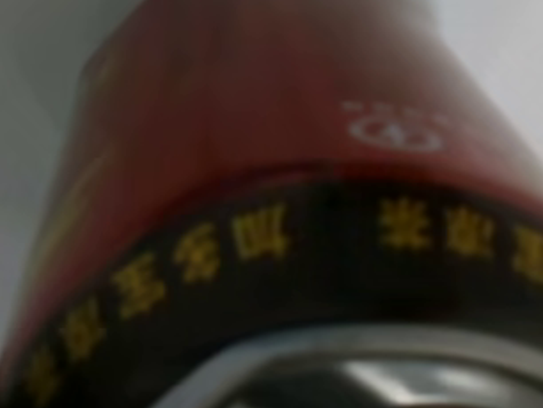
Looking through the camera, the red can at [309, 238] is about 8.0 cm away.
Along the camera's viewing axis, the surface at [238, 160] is 9.0 cm out.
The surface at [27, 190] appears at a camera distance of 18.5 cm.
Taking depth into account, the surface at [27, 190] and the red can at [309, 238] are 11.4 cm apart.
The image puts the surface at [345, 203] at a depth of 8.2 cm.
